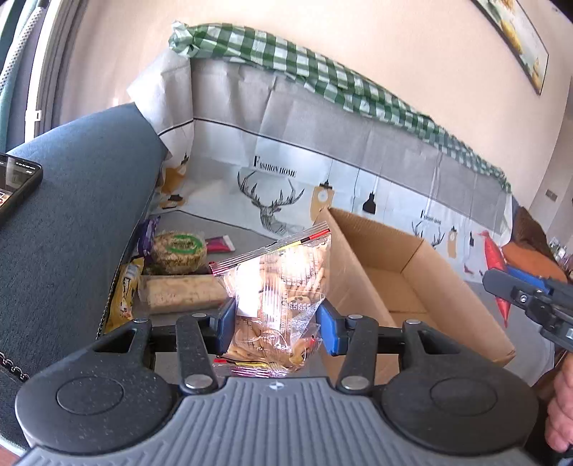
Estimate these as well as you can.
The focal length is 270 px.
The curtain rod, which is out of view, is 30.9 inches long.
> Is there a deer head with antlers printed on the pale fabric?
Yes, there is.
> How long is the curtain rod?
The curtain rod is 30.9 inches long.
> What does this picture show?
A black gripper holds a clear-wrapped snack pack beside an open cardboard box, with other packets lying on a grey surface next to a dark blue padded armrest.
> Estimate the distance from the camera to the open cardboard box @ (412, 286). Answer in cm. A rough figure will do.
54
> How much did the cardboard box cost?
Can't tell from the photo.
